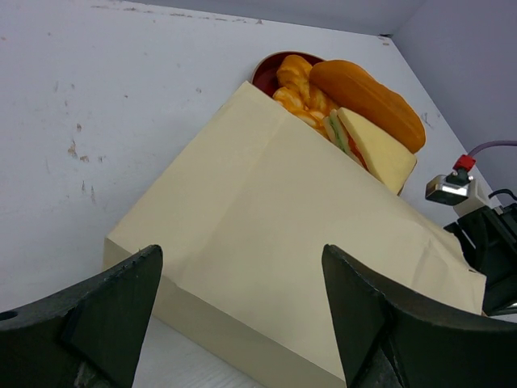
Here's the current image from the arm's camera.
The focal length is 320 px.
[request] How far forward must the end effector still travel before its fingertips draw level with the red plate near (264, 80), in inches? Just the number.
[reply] 15
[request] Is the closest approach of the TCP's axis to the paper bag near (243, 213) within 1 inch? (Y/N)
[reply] N
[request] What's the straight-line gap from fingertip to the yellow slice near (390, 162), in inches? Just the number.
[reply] 14
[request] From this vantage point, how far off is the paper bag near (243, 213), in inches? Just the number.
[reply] 9
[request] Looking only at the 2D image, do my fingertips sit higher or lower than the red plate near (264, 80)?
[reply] lower
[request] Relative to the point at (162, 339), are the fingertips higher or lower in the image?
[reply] higher
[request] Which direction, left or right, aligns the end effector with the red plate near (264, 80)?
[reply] right
